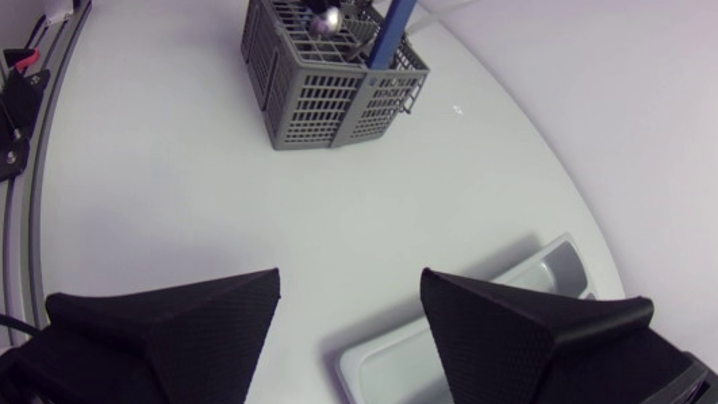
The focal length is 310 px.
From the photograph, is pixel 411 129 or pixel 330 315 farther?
pixel 411 129

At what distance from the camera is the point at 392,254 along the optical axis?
308mm

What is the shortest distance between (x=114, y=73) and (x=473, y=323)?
0.456 meters

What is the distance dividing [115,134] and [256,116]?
0.551ft

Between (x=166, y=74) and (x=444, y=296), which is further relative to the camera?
(x=166, y=74)

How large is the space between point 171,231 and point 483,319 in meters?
0.255

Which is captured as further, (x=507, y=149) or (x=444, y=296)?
(x=507, y=149)

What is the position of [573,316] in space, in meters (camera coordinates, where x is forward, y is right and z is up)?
(0.046, 0.042, -0.023)

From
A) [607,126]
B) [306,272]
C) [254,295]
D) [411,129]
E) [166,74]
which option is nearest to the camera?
[254,295]

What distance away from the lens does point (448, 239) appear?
1.133 ft

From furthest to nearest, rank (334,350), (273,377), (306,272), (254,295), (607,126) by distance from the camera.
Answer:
(607,126)
(306,272)
(334,350)
(273,377)
(254,295)

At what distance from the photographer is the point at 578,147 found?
1.863 feet

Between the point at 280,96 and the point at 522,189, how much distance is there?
0.404 meters

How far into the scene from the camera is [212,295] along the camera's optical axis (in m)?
0.066

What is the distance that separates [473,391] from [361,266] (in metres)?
0.221

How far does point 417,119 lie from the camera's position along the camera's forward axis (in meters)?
0.445

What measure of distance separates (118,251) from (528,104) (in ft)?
2.672

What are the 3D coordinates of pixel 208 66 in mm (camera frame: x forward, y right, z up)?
(346, -199, 180)

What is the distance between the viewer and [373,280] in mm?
285

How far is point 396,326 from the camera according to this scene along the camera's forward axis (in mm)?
269

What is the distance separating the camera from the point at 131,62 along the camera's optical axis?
11.86 inches

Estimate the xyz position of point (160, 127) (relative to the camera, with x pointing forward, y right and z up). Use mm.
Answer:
(276, -215, 80)

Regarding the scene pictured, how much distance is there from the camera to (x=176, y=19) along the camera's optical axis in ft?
1.235
